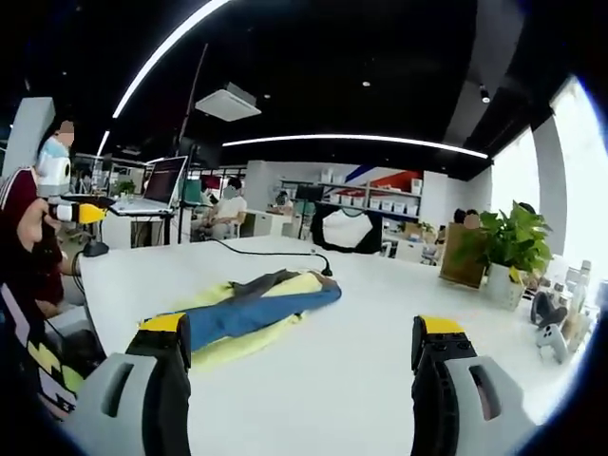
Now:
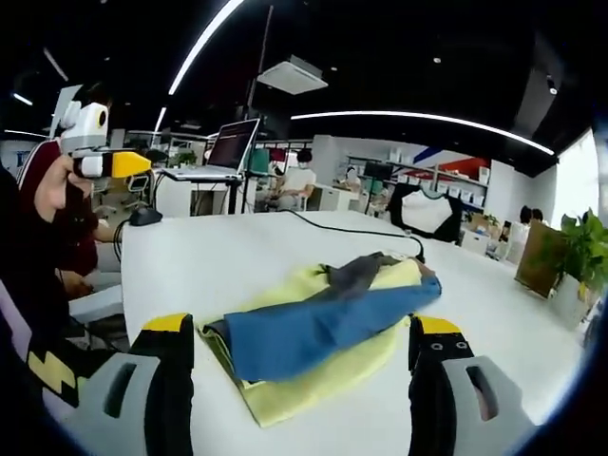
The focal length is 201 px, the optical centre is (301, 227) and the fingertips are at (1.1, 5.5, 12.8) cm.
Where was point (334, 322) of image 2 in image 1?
[227, 319]
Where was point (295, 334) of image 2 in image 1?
[197, 326]
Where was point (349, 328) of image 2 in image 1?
[238, 322]
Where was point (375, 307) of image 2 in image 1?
[265, 308]
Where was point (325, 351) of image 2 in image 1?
[216, 337]
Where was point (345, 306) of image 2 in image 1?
[238, 308]
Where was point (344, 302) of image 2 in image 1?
[238, 306]
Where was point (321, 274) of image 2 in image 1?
[230, 288]
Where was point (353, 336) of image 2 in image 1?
[242, 328]
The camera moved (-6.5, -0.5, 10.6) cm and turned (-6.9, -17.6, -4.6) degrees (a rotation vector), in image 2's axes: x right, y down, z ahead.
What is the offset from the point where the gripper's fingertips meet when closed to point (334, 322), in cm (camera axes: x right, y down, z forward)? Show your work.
Same point in image 1: (227, 319)
Lens distortion: too large to triangulate
Estimated depth ≈ 19.1 cm
Right of the camera ≈ 3.4 cm
Down from the camera ≈ 9.9 cm
Offset = (right, down, depth) - fingertips = (3.4, 9.9, 19.1) - (1.1, 5.5, 12.8) = (2.3, 4.4, 6.3) cm
Between the fingers? no
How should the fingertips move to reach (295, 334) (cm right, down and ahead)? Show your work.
Same point in image 1: (197, 326)
Lens distortion: too large to triangulate
Estimated depth ≈ 16.9 cm
Right of the camera ≈ -0.6 cm
Down from the camera ≈ 10.1 cm
Offset = (right, down, depth) - fingertips = (-0.6, 10.1, 16.9) - (1.1, 5.5, 12.8) = (-1.7, 4.6, 4.1) cm
Between the fingers? no
